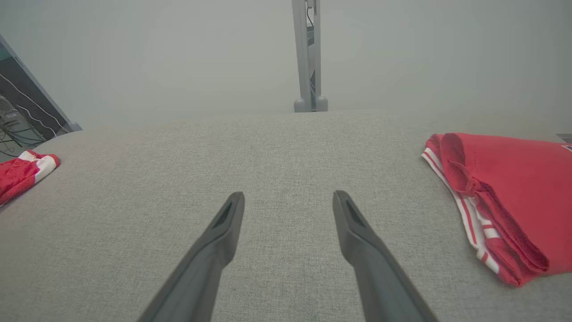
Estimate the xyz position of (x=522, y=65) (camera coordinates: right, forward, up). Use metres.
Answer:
(0.716, 0.633, 0.290)

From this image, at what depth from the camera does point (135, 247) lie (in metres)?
0.24

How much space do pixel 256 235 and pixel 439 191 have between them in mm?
211

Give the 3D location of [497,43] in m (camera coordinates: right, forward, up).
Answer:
(0.603, 0.602, 0.336)

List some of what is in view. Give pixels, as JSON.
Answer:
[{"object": "garment", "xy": [22, 171]}]

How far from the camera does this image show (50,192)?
1.080 feet

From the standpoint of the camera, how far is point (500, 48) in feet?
2.01

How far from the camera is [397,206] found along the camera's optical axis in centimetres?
23.9

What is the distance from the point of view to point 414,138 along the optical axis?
1.080 ft

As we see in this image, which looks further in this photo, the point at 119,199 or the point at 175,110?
the point at 175,110

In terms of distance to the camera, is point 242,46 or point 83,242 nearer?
point 83,242

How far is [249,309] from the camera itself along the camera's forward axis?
0.18 metres

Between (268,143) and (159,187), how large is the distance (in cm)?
16.6

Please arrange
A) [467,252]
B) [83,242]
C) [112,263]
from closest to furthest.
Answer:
[467,252], [112,263], [83,242]

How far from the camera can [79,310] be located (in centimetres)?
19.8

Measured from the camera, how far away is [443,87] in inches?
27.77

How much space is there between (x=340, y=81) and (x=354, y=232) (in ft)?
2.37

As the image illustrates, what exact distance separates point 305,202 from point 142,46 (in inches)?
30.12
